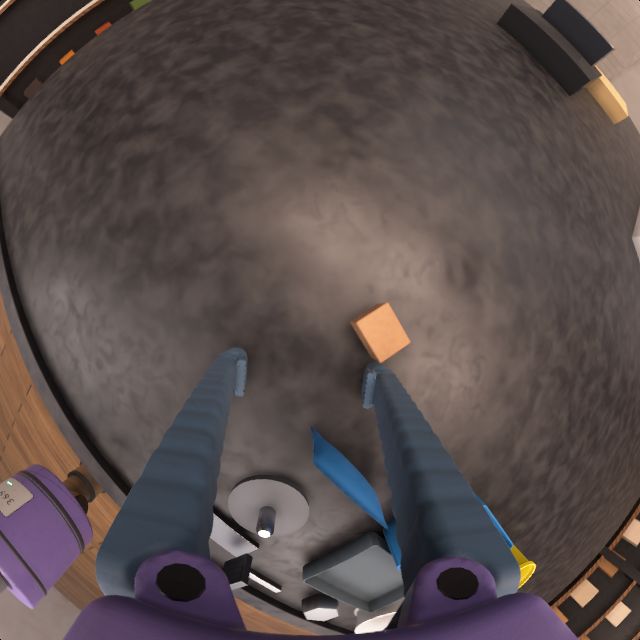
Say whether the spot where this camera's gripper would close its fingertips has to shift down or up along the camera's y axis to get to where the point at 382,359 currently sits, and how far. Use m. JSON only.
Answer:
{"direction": "up", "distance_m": 0.023}

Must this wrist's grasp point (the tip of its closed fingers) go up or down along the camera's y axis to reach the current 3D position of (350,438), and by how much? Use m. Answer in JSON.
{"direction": "down", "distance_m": 0.082}

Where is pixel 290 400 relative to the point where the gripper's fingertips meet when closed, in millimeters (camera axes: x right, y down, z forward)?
(-18, 30, 10)

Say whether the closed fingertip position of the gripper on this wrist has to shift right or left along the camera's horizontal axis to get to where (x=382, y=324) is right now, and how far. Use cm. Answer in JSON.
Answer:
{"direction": "right", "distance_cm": 8.0}

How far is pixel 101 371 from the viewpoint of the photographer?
288 millimetres

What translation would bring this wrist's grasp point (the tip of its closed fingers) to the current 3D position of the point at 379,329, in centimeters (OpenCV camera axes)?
(7.7, -5.4, -2.5)

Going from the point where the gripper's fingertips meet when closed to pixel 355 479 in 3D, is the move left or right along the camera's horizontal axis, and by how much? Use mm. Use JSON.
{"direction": "right", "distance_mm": 53}

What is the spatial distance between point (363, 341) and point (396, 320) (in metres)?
0.044

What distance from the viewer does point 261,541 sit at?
308mm

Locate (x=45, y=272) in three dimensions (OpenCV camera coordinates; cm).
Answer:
(-44.6, -7.7, 27.6)

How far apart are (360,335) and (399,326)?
0.043 meters

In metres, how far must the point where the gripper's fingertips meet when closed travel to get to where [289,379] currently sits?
0.021

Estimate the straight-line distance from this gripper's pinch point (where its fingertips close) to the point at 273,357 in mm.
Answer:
43

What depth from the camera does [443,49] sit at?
0.306 meters

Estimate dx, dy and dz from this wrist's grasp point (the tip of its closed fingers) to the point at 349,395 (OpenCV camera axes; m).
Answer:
(0.051, 0.025, 0.014)

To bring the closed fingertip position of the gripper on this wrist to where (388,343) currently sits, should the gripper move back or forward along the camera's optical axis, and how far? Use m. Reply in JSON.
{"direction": "back", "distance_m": 0.024}

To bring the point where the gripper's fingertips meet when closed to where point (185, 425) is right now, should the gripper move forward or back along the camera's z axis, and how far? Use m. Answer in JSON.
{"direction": "back", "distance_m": 0.193}

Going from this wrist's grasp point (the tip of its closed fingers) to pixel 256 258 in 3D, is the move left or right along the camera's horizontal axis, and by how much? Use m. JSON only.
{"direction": "left", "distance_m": 0.056}

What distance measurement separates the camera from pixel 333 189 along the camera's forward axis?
302mm

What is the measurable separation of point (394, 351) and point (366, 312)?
52 mm
